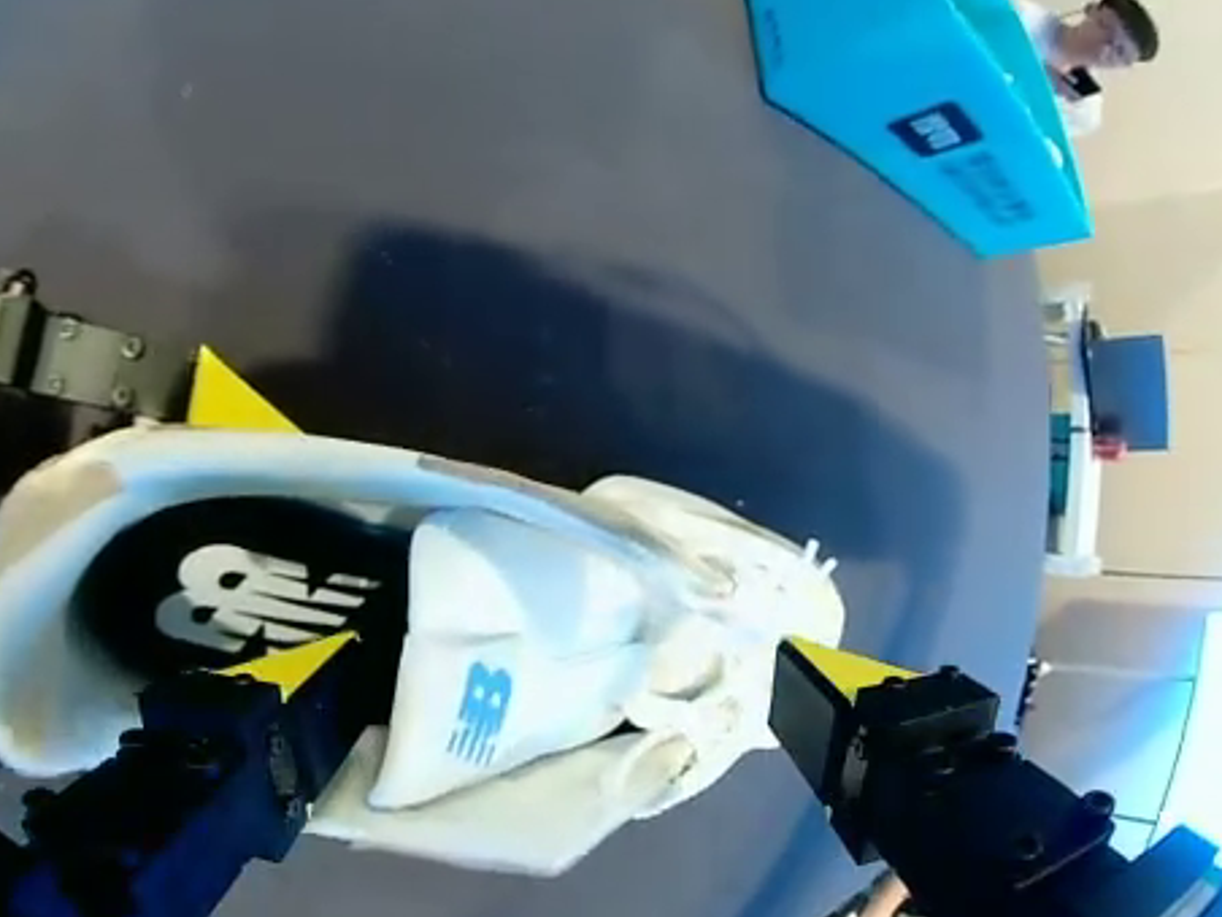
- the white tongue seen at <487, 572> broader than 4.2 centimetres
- No
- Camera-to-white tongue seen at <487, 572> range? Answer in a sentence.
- It's about 10.9 centimetres away.
